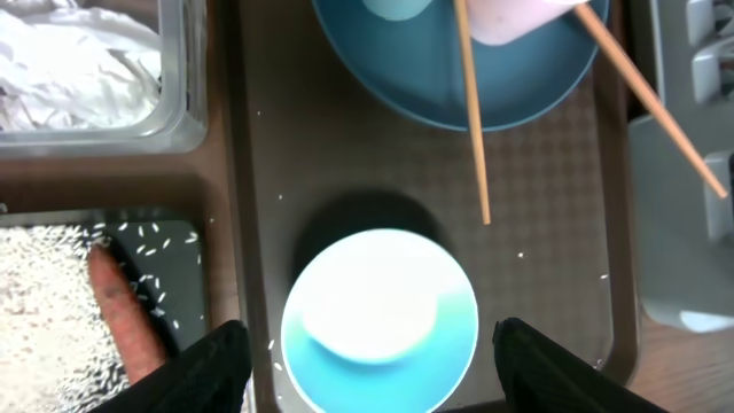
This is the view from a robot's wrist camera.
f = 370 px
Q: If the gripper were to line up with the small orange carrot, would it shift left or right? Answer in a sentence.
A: Pretty sure it's left.
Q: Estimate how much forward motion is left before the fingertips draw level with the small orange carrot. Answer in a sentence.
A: That'd be 0.094 m.
